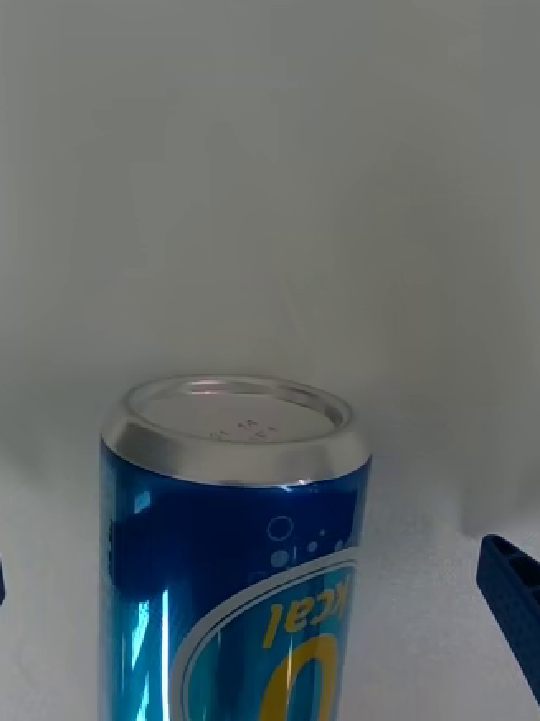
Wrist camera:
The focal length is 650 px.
**Question:** Tell which is farther away: the can at (236,639) or point (73,678). Return JSON.
**Answer:** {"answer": "point (73,678)"}

**Question:** Is the gap between the camera and point (397,452) smaller than 8 inches? Return JSON.
**Answer:** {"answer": true}

**Question:** As seen in the photo, which lies farther from the camera: point (200,313) or point (281,462)? Return JSON.
**Answer:** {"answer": "point (200,313)"}

**Question:** How much distance separates the camera from point (441,7), in inches? Return JSON.
**Answer:** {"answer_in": 5.1}

